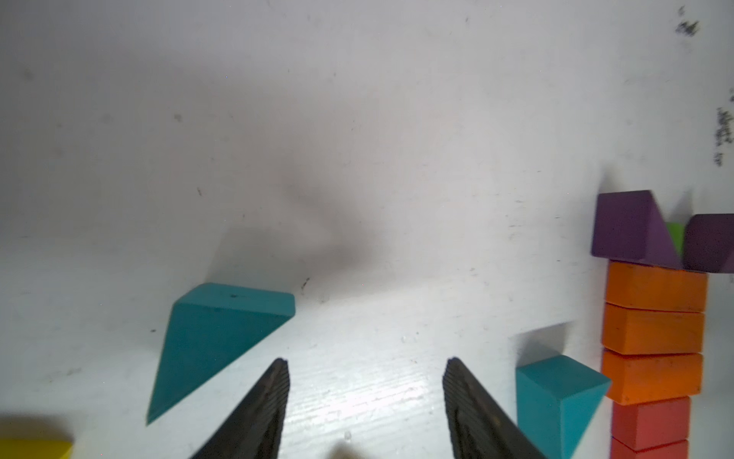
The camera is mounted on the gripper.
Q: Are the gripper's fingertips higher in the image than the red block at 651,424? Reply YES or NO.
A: YES
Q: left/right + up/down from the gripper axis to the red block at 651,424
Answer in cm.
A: right 20.4, down 11.4
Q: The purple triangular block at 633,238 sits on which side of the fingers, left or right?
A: right
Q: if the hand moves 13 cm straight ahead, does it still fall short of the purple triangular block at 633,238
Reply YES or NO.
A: NO
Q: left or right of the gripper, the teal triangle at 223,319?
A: left
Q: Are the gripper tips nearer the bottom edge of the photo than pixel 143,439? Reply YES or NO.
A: NO
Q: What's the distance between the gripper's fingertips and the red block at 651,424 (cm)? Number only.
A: 23.8
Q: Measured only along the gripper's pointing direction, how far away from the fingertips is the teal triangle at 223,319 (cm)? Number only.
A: 0.5
